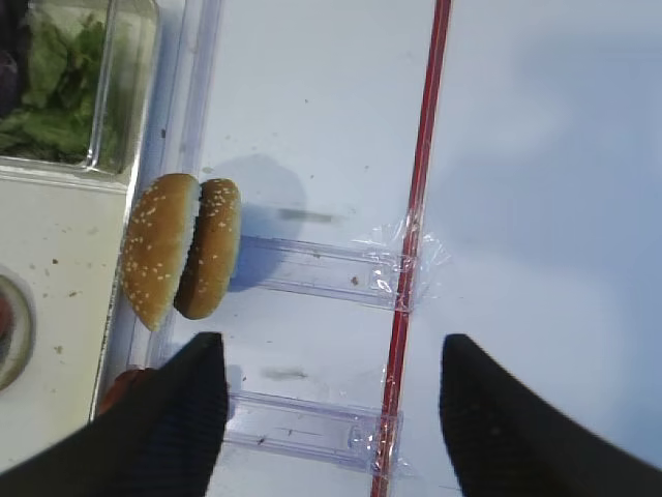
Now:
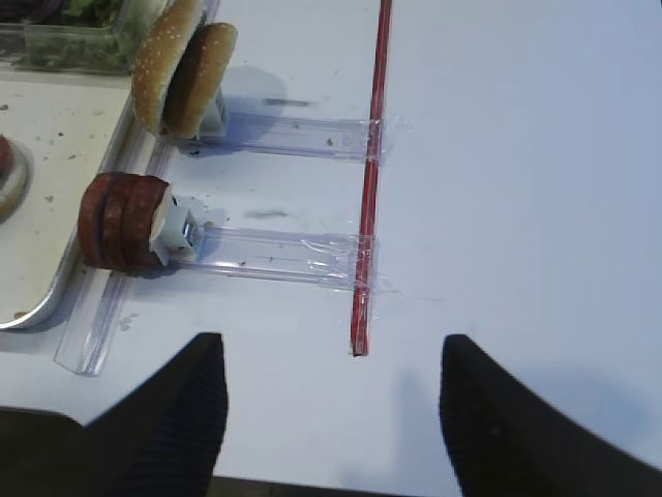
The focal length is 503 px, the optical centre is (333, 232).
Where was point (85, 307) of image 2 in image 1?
hidden
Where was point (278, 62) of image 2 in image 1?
[296, 151]
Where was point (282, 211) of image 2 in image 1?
[301, 371]
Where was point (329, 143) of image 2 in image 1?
[354, 281]
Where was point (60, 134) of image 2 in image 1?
[54, 260]
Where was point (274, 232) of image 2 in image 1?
[293, 398]
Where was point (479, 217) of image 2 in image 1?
hidden
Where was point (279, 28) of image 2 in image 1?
[297, 91]
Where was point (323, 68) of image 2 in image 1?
[350, 163]
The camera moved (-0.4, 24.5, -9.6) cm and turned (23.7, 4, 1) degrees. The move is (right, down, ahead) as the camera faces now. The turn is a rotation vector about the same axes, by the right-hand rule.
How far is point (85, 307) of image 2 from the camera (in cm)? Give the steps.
In image 1: hidden, so can't triangulate
Depth by eye ≈ 33.9 cm
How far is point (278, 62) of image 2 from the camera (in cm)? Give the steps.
In image 1: (296, 151)
Lens distortion: small
With the camera's turn undone = (296, 151) rotated by (-23.7, -4, -1) degrees = (259, 364)
Parallax in y = 364 - 62 = 302 px
Pixels from centre = 364 - 232 = 132 px
Depth = (focal length × move down - pixels from centre × move ahead) / parallax = (503 × 24.5 - 132 × (-9.6)) / 302 = (12323.5 - (-1267.2)) / 302 = 13590.7 / 302 = 45.0 cm
